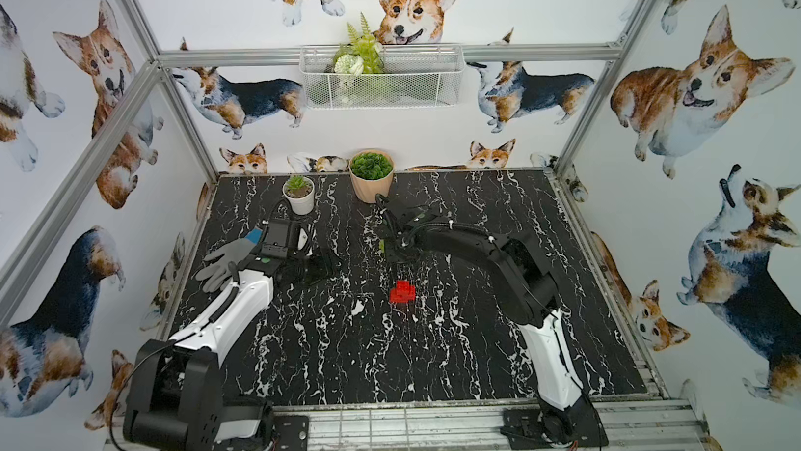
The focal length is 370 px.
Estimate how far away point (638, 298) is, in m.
0.94
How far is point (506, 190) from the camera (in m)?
1.20
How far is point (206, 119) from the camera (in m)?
1.11
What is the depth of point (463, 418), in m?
0.78
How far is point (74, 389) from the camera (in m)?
0.67
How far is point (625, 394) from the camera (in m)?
0.81
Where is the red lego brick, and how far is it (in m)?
(404, 292), 0.912 m
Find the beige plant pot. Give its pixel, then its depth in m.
(371, 170), 1.092 m
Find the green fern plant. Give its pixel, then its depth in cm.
(362, 54), 84.2 cm
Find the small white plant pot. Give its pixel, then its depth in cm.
(300, 189), 109.2 cm
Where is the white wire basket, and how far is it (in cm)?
(335, 76), 86.0 cm
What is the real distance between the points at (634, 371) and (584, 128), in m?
0.68
